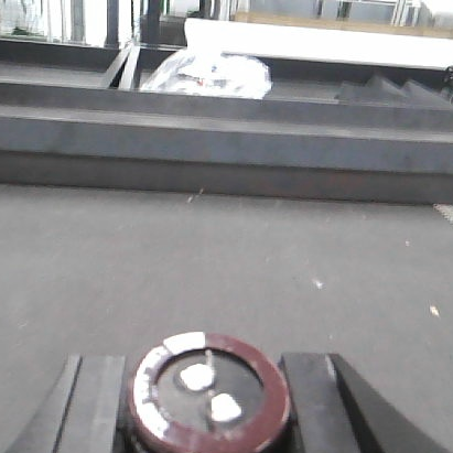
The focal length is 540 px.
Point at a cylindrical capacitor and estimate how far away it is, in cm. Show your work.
Position in the image: (208, 402)
Edge pixels: (130, 430), (283, 430)
Apparent size = 283 - 130 = 153 px
Actual size ≈ 2.6 cm
Depth = focal length * actual size / apparent size = 540 * 2.6 / 153 = 9.2 cm
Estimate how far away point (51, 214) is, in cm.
59.5
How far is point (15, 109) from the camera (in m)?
0.899
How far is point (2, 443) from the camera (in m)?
0.339
